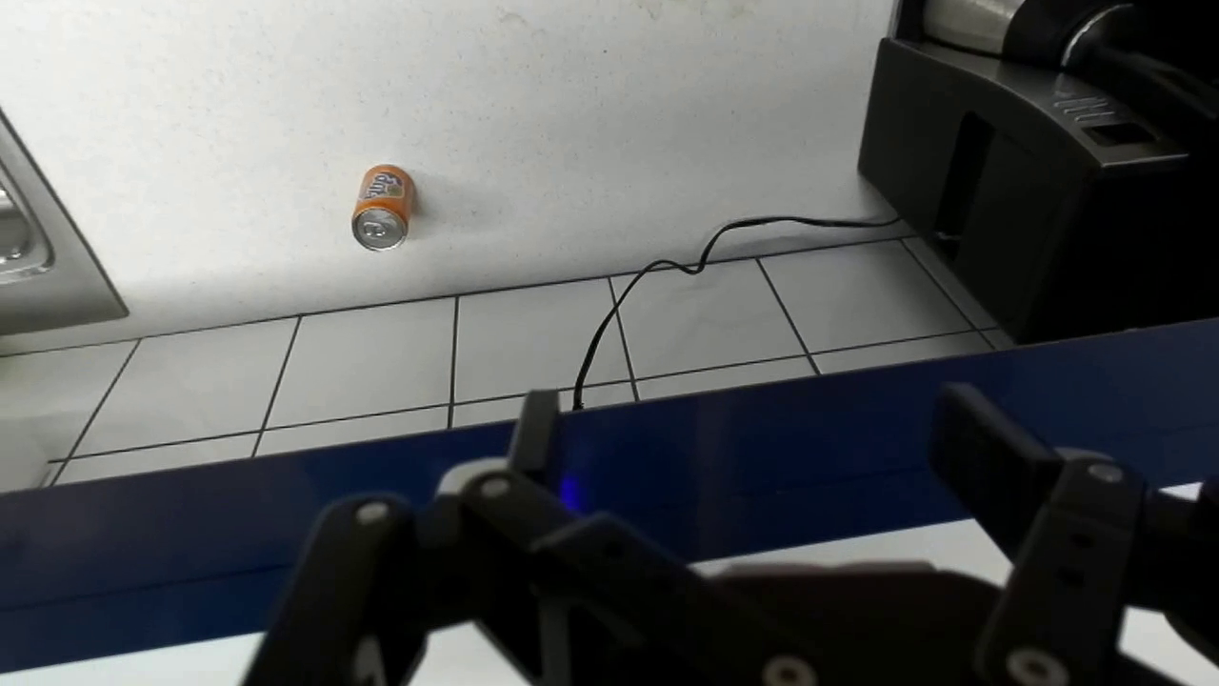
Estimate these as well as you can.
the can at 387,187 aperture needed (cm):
5.3
